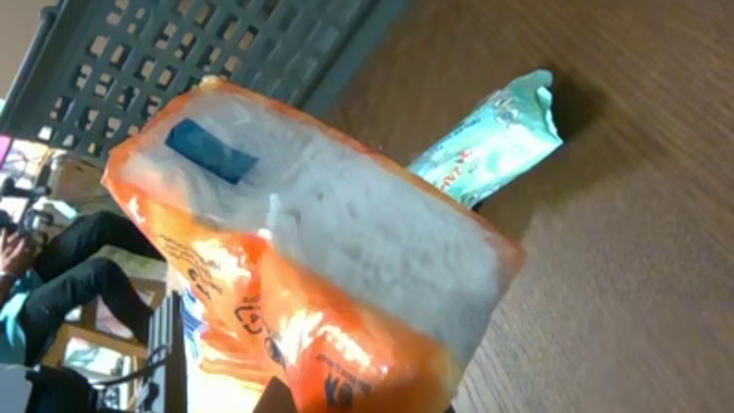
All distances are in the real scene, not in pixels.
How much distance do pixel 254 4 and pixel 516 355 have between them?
1.230 feet

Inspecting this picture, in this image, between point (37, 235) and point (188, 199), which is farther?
point (37, 235)

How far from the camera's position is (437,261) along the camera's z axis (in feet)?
0.260

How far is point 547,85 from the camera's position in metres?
0.385

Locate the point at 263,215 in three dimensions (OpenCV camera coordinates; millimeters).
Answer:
(-14, 1, 83)

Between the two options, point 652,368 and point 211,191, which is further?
point 652,368

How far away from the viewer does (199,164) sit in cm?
8.9

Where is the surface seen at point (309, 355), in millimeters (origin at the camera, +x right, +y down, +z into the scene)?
(-7, 18, 73)

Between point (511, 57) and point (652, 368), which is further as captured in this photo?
point (511, 57)

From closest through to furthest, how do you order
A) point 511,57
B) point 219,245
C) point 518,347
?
1. point 219,245
2. point 518,347
3. point 511,57

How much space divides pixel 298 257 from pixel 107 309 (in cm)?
199.2

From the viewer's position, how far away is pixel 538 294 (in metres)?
0.345

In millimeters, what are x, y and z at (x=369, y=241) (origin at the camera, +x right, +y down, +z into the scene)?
(0, 4, 80)

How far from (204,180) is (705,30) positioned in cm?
32.4

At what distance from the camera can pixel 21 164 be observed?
2.597 metres

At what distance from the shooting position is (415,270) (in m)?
0.078

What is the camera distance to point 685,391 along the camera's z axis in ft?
0.872

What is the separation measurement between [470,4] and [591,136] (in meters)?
0.207

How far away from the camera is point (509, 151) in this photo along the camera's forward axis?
35.3cm

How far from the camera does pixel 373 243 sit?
80 mm

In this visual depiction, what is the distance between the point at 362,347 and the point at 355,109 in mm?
539

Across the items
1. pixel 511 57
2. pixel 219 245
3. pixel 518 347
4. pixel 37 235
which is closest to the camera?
pixel 219 245

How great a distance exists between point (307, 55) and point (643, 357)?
0.415 m
